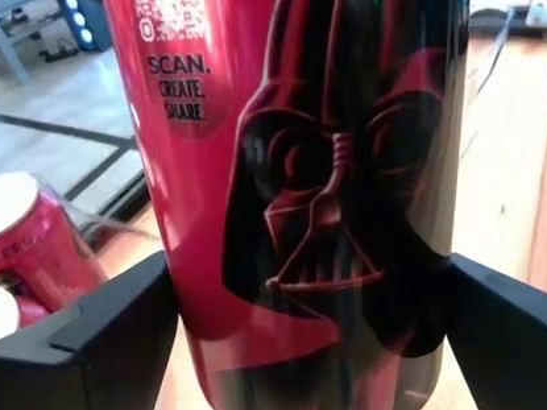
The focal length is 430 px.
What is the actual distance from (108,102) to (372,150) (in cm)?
270.8

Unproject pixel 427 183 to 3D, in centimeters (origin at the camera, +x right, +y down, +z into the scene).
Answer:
(2.7, -0.4, 7.6)

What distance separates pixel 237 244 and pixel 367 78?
35mm

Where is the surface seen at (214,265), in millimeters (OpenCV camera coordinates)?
(-11, 11, 80)

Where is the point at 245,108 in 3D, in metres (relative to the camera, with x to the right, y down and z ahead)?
(-0.004, -0.015, 0.066)

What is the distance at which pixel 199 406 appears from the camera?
260 mm

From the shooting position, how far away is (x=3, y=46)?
9.141 feet

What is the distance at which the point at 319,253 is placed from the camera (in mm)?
74

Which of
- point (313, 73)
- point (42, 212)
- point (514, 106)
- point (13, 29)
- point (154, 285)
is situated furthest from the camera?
point (13, 29)

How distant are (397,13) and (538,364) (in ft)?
0.20

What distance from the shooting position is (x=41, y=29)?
335.6 centimetres

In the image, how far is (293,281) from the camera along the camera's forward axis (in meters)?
0.08

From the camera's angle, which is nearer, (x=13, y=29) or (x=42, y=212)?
(x=42, y=212)

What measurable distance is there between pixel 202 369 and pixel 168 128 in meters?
0.06

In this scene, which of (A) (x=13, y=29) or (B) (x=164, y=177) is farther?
(A) (x=13, y=29)

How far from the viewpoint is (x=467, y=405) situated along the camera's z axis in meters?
0.24

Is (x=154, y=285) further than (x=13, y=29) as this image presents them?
No

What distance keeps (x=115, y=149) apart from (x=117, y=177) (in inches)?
9.80

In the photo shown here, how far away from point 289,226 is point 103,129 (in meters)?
2.43

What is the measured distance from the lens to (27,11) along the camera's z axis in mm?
3219

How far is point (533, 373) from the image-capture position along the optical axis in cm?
7.2

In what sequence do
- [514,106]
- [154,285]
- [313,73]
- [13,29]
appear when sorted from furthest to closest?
[13,29]
[514,106]
[154,285]
[313,73]

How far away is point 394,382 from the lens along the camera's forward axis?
0.292 ft
